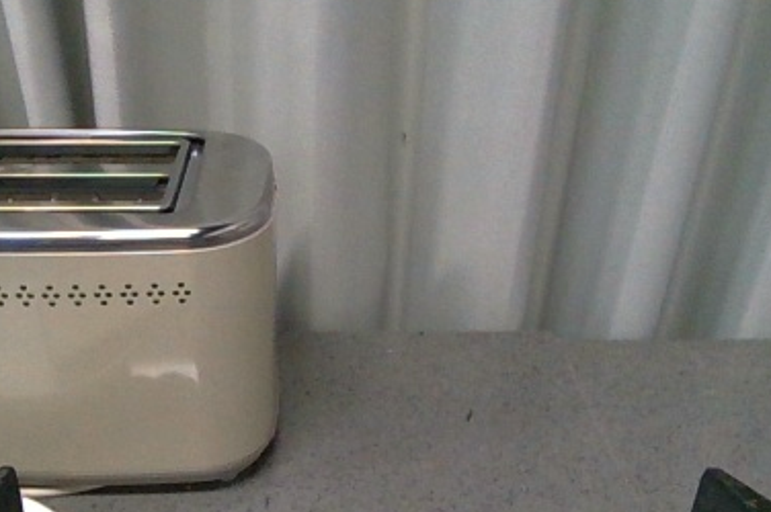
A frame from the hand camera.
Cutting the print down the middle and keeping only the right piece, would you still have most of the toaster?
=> No.
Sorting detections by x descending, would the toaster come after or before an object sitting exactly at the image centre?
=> After.
